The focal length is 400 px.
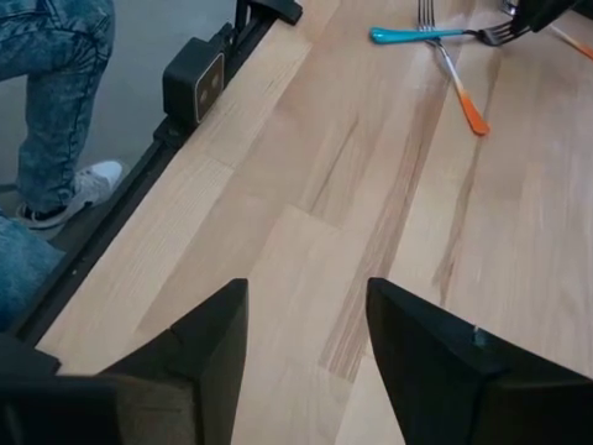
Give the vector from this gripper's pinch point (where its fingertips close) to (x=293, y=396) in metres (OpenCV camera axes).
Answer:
(-0.005, 0.090, 0.143)

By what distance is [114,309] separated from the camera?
24.6cm

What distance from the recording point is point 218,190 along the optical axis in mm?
302

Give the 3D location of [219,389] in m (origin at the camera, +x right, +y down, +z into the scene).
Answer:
(-0.014, 0.030, 0.071)

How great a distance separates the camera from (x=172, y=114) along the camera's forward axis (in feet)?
0.997

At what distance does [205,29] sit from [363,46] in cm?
125.2

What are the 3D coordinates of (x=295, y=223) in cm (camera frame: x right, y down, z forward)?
(-0.1, 0.1, 30.8)

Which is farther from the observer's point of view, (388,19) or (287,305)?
(388,19)

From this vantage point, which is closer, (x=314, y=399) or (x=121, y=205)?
(x=314, y=399)

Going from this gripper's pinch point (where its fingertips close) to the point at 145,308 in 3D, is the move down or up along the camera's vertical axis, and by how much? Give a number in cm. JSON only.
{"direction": "down", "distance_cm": 3.6}

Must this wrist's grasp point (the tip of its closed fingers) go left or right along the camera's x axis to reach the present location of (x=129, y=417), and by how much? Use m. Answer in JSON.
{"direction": "left", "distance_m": 0.019}

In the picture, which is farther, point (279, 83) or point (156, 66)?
point (156, 66)

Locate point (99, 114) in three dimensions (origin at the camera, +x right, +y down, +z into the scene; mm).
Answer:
(-612, -335, 1207)

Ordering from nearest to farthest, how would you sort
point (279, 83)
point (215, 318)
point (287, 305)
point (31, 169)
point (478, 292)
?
point (215, 318) → point (287, 305) → point (478, 292) → point (279, 83) → point (31, 169)

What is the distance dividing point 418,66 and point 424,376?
0.409m

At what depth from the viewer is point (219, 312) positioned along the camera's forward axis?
0.082 meters

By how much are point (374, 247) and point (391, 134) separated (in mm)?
117

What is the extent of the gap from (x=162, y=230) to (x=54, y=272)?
7.3cm

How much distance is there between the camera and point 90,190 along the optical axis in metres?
1.085

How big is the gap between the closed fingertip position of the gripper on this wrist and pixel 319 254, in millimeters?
192

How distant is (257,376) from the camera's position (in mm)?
252

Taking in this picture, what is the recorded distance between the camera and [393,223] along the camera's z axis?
0.331 meters

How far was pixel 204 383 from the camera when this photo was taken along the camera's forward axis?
0.061 metres

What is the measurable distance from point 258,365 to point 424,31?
15.25 inches

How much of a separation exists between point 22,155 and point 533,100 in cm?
95.5

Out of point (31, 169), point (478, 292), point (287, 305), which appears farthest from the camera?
point (31, 169)

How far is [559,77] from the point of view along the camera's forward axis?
476 millimetres
